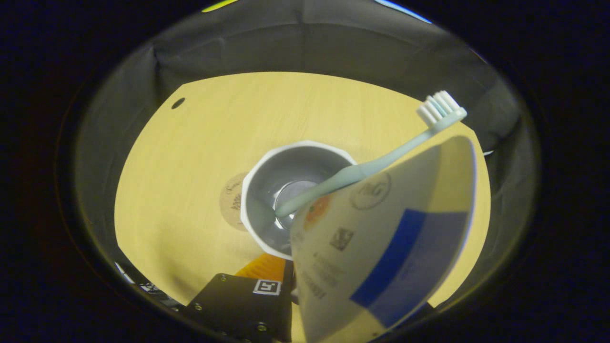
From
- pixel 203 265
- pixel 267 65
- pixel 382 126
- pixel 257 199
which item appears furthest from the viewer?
pixel 267 65

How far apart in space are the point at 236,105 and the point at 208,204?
238 mm

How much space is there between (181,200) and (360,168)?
291 mm

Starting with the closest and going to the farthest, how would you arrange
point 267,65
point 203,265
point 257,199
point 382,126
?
point 257,199
point 203,265
point 382,126
point 267,65

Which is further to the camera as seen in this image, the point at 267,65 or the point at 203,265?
the point at 267,65

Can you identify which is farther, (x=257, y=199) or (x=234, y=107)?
(x=234, y=107)

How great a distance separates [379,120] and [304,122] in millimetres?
151

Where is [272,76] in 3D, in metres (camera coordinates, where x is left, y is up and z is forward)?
(0.089, 0.300, 0.320)

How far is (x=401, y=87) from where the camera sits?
33.0cm

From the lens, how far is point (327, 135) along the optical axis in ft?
0.821

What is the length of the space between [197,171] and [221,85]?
295mm

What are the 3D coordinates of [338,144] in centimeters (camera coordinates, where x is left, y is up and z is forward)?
(-5.4, 5.9, 24.5)

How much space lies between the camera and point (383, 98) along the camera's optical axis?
0.291 meters

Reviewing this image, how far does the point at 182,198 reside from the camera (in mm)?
208

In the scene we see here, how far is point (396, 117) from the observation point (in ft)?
0.882

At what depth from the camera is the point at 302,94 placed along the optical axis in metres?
0.289

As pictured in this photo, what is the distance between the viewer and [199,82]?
337 millimetres

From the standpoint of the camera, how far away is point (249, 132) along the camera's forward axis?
25.3 centimetres

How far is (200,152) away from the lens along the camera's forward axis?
0.238m

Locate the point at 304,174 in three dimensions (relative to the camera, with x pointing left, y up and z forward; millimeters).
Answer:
(1, 2, 139)

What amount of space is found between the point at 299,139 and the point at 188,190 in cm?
22.5

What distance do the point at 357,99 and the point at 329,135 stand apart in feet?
0.457

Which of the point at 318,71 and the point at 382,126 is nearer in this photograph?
the point at 382,126
